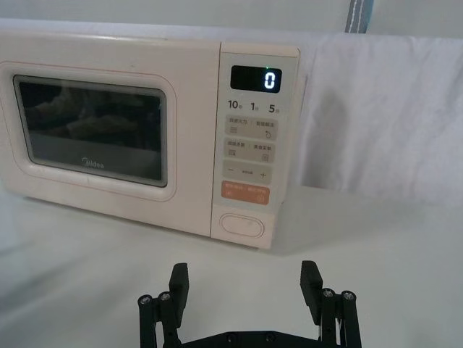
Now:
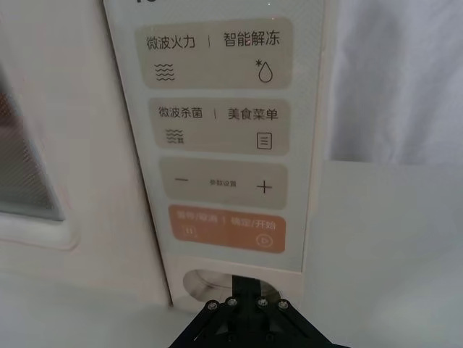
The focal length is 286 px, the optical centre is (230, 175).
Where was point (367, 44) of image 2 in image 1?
[327, 115]
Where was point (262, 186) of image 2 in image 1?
[262, 174]
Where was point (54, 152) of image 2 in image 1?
[175, 153]
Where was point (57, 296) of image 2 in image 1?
[143, 232]
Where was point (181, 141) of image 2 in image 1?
[234, 154]
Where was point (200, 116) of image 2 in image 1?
[243, 146]
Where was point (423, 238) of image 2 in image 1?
[342, 227]
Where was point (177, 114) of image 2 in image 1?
[235, 144]
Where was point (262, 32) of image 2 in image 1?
[269, 123]
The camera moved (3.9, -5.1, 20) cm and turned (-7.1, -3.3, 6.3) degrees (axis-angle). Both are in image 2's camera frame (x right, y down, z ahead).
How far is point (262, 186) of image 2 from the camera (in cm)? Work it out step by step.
In image 1: (262, 174)
Lens distortion: small
Corrected for the turn = (262, 174) rotated by (7.1, 3.3, -6.3) degrees = (277, 134)
Parallax in y = 134 - 186 = -52 px
Pixels from centre = 134 - 175 = -41 px
Depth = (focal length * move down - pixels from centre * move ahead) / parallax = (286 * (-5.1) - (-41) * 20) / (-52) = (-1458.6 - (-820)) / (-52) = -638.6 / (-52) = 12.3 cm
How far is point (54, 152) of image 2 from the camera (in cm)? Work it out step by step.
In image 1: (175, 153)
Lens distortion: small
Corrected for the turn = (175, 153) rotated by (7.1, 3.3, -6.3) degrees = (187, 123)
Parallax in x = 187 - 54 = 133 px
Pixels from centre = 187 - 230 = -43 px
Depth = (focal length * move right - pixels from centre * move ahead) / parallax = (286 * 3.9 - (-43) * 20) / 133 = (1115.4 - (-860)) / 133 = 1975.4 / 133 = 14.9 cm
